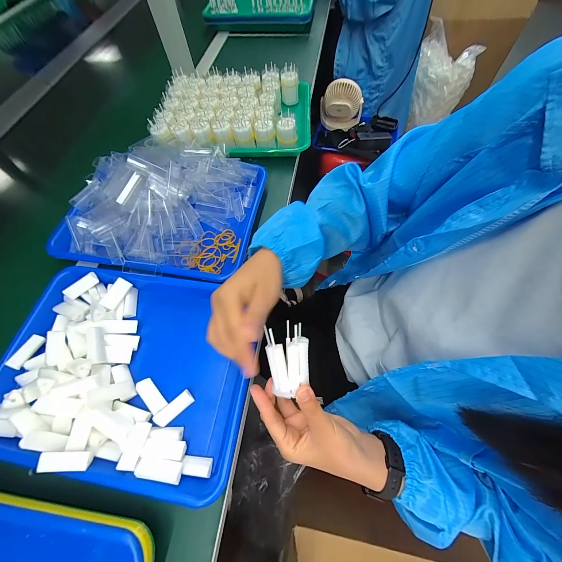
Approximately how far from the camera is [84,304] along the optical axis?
38.1 centimetres

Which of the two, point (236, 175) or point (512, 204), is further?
point (236, 175)

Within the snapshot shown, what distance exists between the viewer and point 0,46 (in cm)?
111.7

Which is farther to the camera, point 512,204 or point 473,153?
point 473,153

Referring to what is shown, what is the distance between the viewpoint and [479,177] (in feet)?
0.77

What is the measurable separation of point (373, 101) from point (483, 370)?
122.3cm

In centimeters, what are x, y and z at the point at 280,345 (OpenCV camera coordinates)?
(-0.1, 6.8, 26.4)

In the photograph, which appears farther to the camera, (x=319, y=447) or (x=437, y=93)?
(x=437, y=93)

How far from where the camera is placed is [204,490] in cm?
26.7

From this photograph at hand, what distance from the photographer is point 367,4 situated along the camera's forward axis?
82.9 centimetres

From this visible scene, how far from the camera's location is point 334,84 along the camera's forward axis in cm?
92.9

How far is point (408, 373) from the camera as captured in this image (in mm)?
279

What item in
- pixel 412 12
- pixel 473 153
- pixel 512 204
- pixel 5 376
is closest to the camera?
pixel 512 204

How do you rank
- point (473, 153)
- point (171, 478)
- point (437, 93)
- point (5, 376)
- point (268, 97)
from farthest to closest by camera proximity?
point (437, 93), point (268, 97), point (5, 376), point (171, 478), point (473, 153)

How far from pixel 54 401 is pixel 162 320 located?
145 mm

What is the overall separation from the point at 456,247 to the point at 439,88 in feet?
4.29

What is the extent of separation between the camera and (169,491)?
265 mm

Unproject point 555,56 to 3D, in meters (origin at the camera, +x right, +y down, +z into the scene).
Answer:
(0.204, -0.168, 0.189)

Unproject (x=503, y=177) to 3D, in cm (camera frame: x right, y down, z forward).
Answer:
(19.4, -9.1, 22.1)

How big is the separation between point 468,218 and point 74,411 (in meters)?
0.47

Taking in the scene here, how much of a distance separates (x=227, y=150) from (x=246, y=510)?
950mm

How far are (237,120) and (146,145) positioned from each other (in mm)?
172

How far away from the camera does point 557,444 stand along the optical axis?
154 millimetres
